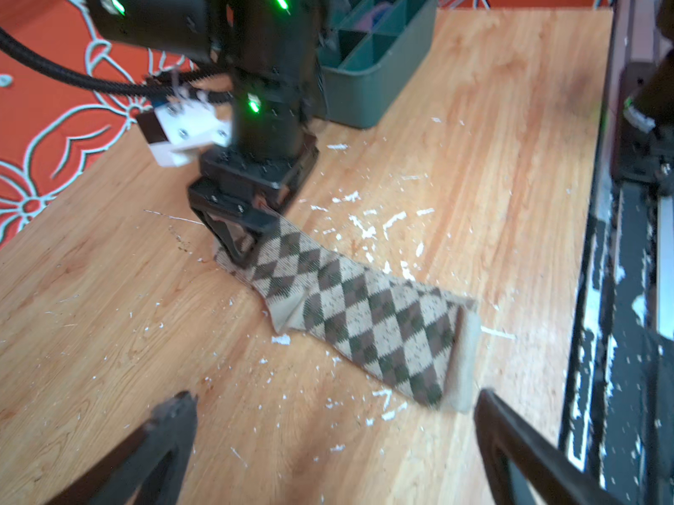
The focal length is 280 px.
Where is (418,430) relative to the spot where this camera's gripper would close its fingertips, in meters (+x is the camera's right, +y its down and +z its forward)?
(0.067, 0.083, 0.133)

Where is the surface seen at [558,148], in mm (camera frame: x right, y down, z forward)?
(258, -113, 330)

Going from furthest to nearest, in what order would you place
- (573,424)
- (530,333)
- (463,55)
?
(463,55)
(530,333)
(573,424)

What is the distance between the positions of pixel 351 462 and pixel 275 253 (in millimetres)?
196

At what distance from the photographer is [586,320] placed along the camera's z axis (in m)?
0.248

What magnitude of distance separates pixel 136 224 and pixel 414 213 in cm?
37.9

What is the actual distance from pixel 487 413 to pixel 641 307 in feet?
0.858

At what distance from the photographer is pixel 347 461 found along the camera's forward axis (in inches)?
8.94

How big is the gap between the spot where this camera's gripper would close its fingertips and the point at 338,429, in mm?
168

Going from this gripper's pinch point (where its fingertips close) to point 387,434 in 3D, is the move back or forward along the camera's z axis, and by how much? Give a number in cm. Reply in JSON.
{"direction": "forward", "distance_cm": 13.5}

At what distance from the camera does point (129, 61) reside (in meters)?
0.514

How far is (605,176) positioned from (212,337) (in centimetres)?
44.8

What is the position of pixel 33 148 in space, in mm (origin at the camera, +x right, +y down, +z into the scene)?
(-486, -155, 438)

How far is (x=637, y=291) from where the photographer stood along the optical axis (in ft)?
0.822

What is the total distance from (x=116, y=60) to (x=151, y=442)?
666 millimetres

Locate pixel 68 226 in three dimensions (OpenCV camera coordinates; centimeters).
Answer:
(-40.7, -3.8, 41.9)

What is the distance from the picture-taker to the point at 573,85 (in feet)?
1.225

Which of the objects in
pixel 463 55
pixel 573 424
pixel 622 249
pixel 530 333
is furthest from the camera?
pixel 463 55

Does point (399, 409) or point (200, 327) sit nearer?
point (399, 409)

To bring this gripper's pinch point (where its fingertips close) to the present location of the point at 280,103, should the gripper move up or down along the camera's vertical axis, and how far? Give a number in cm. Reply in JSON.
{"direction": "up", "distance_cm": 14.4}

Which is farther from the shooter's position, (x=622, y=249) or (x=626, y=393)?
(x=622, y=249)

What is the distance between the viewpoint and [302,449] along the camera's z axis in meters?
0.236

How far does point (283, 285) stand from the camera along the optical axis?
11.70 inches

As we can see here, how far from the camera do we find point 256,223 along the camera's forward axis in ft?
0.691

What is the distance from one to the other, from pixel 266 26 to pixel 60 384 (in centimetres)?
38.4

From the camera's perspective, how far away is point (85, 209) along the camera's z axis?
429mm

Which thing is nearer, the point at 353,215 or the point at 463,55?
the point at 353,215
